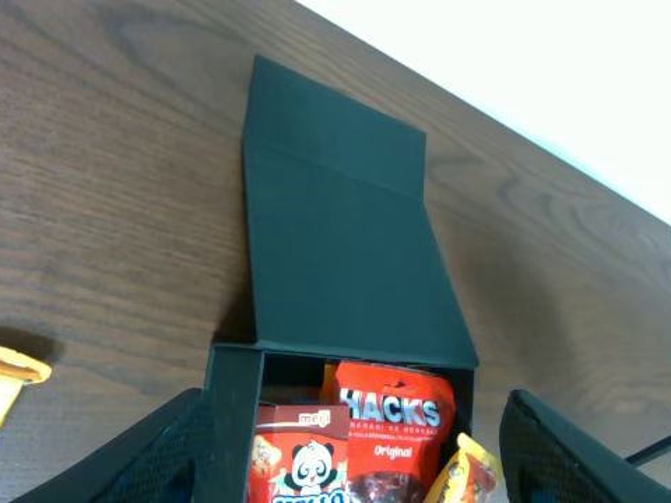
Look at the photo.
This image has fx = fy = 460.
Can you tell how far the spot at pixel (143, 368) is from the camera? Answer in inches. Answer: 12.1 inches.
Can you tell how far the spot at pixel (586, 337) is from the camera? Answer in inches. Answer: 24.7 inches.
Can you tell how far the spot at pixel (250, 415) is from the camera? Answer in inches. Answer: 10.3 inches.
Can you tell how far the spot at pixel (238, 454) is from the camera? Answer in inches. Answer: 10.4 inches.
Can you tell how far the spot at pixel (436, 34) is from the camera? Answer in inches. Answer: 17.9 inches.
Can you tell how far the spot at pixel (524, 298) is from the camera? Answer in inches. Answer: 21.9 inches.
